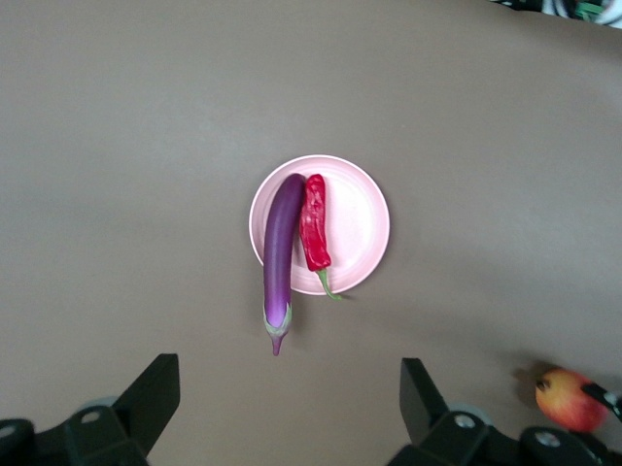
> What is the true 3D distance from the pink plate @ 360,223 to the apple @ 569,398 in m?
0.358
> Any idea how far pixel 327,307 is from pixel 331,37 in m?
0.392
> I want to know how far pixel 271,289 is from the camera. (Unit: m)
0.508
